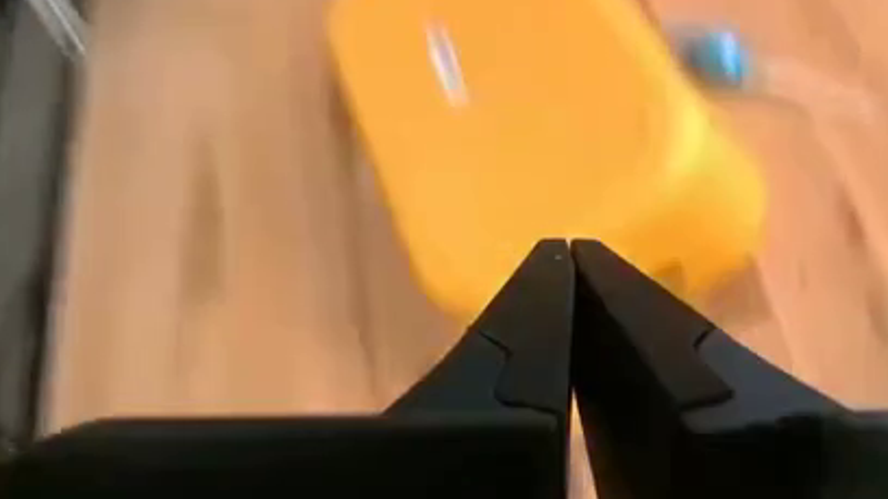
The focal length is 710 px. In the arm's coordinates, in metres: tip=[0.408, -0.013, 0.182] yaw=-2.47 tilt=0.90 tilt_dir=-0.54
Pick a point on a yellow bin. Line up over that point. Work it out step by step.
Yellow bin: pixel (519, 127)
Spot straight below the gripper: (745, 404)
Offset right in the picture ≈ -0.052 m
Offset up in the picture ≈ 0.084 m
Picture right, in the arm's axes = (cos(yaw), sin(yaw)) = (cos(-2.47), sin(-2.47)) = (-0.783, -0.622)
Picture up, in the arm's axes = (-sin(yaw), cos(yaw)) = (0.622, -0.783)
Move = offset right × picture right + offset up × picture up = -0.052 × (-0.783, -0.622) + 0.084 × (0.622, -0.783) = (0.093, -0.033) m
New position = tip + move = (0.408, -0.013) + (0.093, -0.033) = (0.501, -0.046) m
Distance to move = √(0.093² + (-0.033)²) = 0.099 m
Lined up to begin with (within 0.02 m)? 0.099 ≥ 0.02, so no
